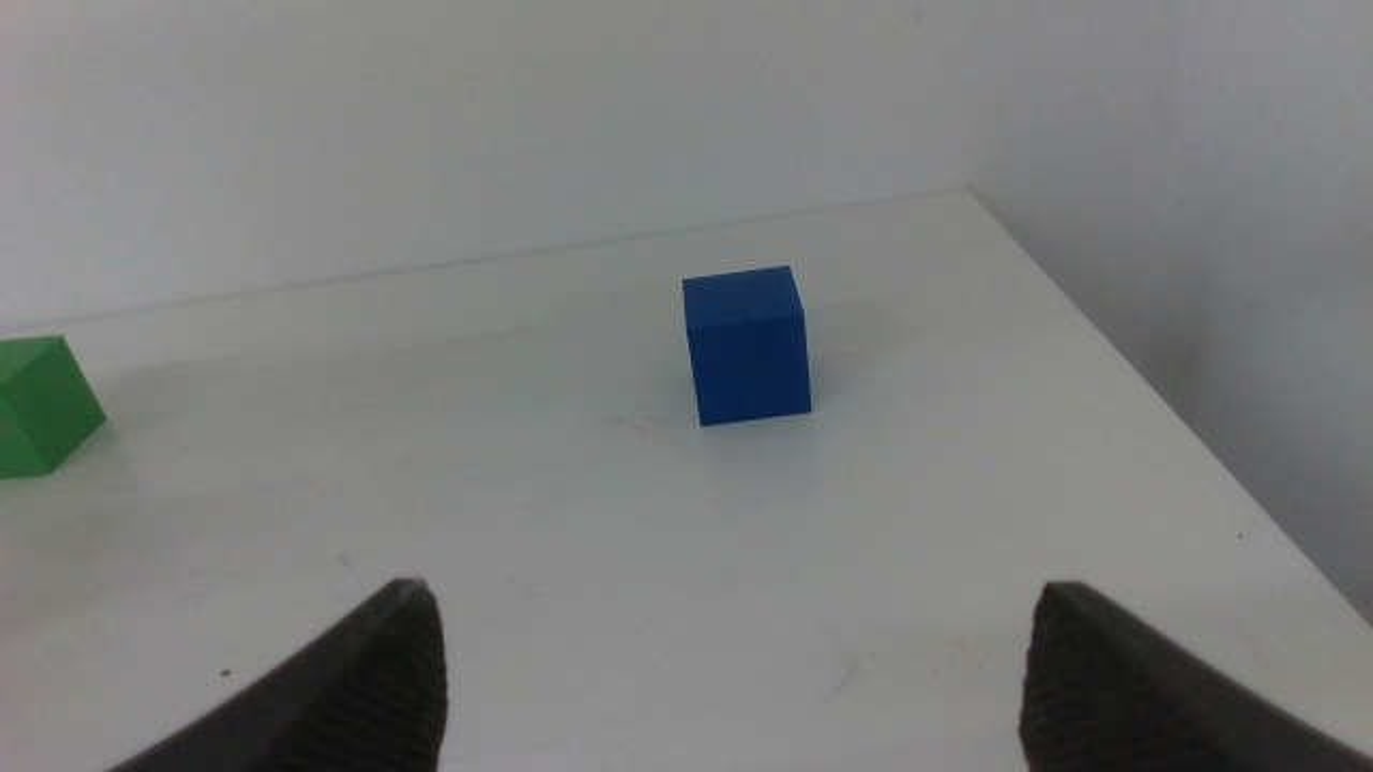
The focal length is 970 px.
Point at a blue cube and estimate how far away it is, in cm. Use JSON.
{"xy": [749, 346], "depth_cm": 41.4}
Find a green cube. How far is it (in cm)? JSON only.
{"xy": [43, 404], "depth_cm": 47.0}
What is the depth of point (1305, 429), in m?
0.529
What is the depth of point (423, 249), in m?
0.638
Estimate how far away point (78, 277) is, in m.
0.636
